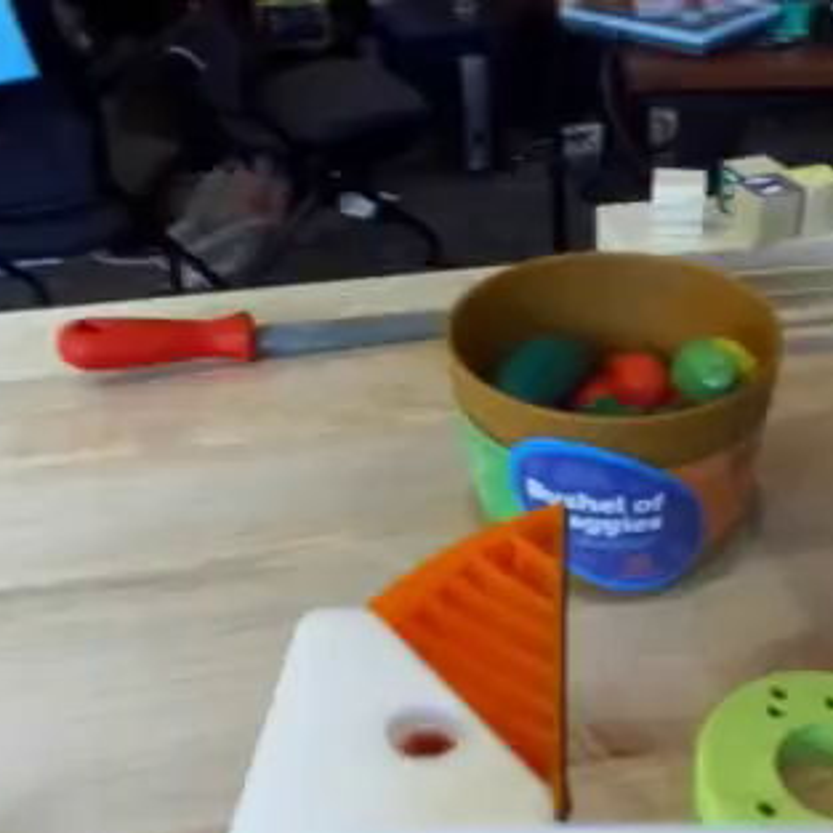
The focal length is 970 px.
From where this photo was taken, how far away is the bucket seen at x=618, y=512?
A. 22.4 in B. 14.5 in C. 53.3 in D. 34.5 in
B
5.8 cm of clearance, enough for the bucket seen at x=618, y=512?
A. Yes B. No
B
